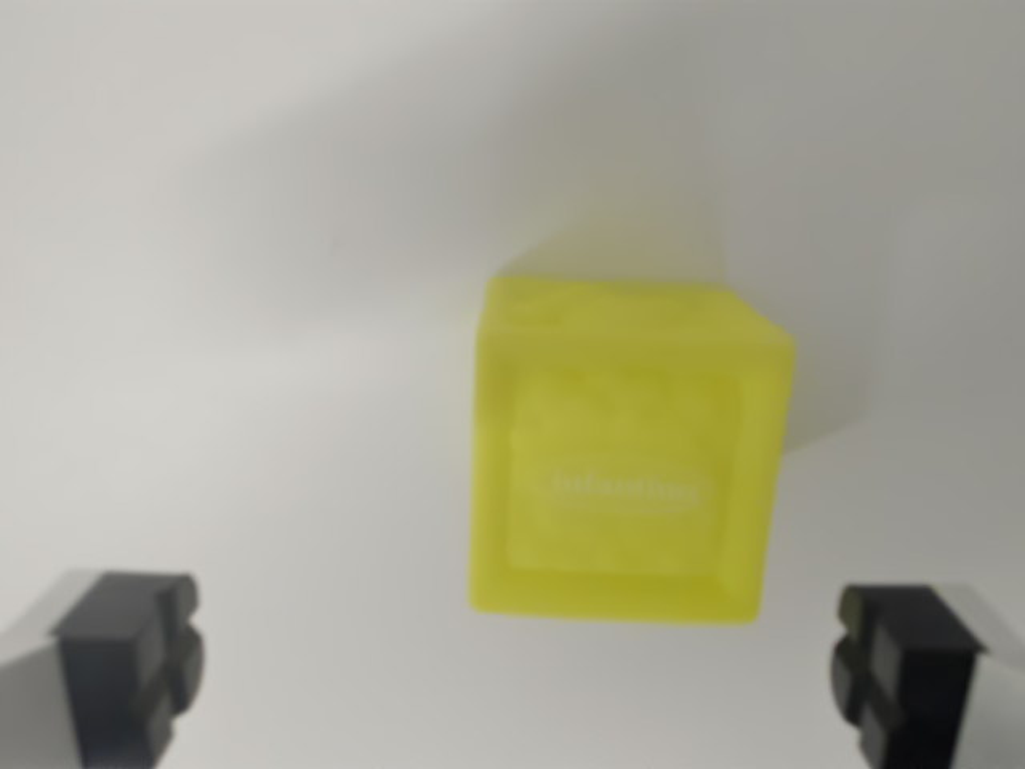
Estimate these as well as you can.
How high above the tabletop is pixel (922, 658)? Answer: 99 millimeters
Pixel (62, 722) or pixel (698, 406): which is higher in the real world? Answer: Pixel (62, 722)
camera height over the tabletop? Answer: 181 millimeters
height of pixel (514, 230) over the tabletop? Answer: 0 millimeters
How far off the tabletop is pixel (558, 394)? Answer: 53 millimeters
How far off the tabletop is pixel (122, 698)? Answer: 102 millimeters
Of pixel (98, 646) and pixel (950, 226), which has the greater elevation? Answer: Pixel (98, 646)
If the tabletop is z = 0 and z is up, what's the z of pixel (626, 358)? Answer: 52 millimeters
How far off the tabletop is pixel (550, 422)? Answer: 53 millimeters
